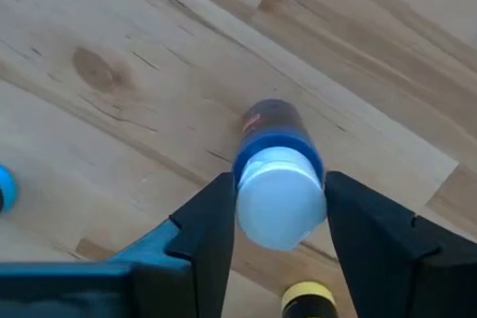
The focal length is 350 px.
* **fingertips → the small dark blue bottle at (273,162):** 11 millimeters.
